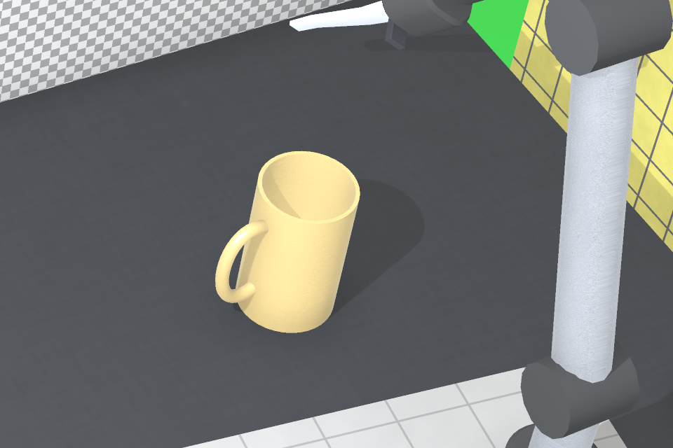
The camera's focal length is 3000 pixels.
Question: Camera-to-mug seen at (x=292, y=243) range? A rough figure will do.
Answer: ~2.1 m

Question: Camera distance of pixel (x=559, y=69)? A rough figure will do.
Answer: ~2.7 m

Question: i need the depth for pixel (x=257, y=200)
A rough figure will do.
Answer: ~2.1 m

